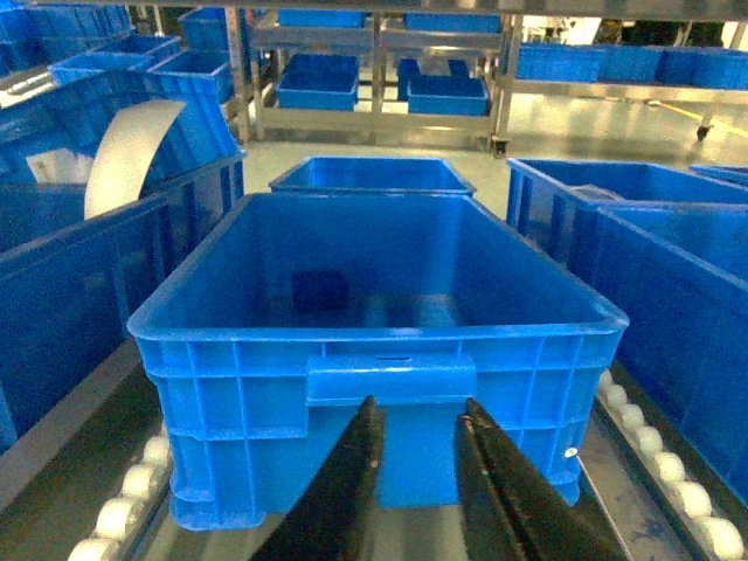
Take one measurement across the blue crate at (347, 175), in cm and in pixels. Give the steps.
Actual size ≈ 33.3 cm
Edges: (283, 174), (461, 177)
Size in pixels = √((461 - 283)² + (177 - 174)²) = 178 px
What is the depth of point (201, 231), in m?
0.839
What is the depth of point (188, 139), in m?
0.812
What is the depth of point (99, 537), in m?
0.341
